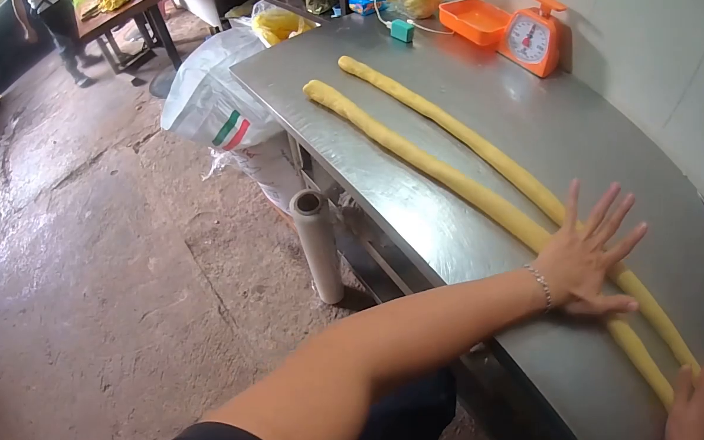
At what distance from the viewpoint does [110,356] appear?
106.6 cm

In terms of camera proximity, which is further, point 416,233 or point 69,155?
point 69,155

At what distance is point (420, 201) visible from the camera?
493 mm

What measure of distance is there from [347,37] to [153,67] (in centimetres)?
217.4

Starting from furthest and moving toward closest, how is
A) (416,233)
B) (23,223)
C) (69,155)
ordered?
1. (69,155)
2. (23,223)
3. (416,233)

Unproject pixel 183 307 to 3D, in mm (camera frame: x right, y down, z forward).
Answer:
(-621, 317, 1208)

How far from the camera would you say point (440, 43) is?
2.378 feet

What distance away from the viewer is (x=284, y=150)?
3.236 ft

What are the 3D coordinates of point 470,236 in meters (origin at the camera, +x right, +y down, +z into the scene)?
(0.156, 0.019, 0.460)

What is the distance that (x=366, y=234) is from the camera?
0.835 m

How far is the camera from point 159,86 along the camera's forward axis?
1999 mm

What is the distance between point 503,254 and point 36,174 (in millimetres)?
2636

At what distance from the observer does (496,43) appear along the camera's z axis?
2.213 ft

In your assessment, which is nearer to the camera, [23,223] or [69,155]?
[23,223]

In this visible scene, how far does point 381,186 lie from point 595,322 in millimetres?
351

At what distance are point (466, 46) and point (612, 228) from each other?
1.689 ft

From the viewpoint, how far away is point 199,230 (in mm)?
1387

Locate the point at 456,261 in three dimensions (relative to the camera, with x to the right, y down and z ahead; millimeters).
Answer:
(133, 51, 445)

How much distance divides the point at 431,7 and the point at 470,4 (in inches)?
4.24

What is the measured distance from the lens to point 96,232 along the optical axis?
4.567ft

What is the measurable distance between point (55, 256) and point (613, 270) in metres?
2.017

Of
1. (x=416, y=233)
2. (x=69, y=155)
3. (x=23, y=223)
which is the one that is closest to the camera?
(x=416, y=233)
